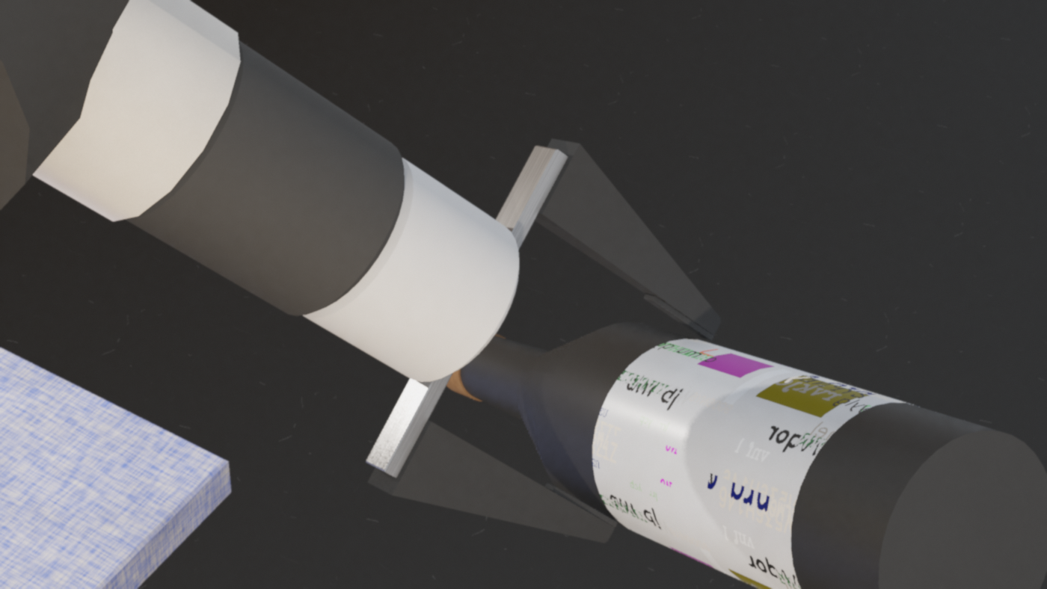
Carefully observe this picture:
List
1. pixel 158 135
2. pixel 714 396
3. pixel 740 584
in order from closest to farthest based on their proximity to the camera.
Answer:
pixel 158 135 → pixel 714 396 → pixel 740 584

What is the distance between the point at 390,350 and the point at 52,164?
0.429ft

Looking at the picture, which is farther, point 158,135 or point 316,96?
point 316,96

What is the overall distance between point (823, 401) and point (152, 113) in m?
0.236

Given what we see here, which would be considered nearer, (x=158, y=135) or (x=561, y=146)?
(x=158, y=135)

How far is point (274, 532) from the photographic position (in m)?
2.066

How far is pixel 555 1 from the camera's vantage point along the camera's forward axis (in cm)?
286.2

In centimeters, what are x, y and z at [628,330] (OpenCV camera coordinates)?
(4.0, 1.4, 72.3)

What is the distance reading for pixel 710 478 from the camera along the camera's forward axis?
2.083ft

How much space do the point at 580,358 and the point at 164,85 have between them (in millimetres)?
228

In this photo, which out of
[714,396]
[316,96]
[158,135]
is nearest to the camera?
[158,135]

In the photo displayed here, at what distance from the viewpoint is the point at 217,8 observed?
9.216 feet

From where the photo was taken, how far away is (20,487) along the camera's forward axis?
1.059 metres

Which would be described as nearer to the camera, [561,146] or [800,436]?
[800,436]

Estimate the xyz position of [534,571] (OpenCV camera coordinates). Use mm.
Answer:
(12, 298, 2041)

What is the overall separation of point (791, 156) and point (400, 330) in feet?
6.691

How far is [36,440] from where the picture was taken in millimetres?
1086

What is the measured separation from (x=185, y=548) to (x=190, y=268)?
17.96 inches

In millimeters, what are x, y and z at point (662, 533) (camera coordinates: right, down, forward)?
(49, 84, 671)

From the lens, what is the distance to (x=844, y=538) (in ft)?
1.904

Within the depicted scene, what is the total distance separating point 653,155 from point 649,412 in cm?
194.0

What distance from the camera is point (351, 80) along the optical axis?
2690 millimetres

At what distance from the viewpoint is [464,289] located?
614 mm
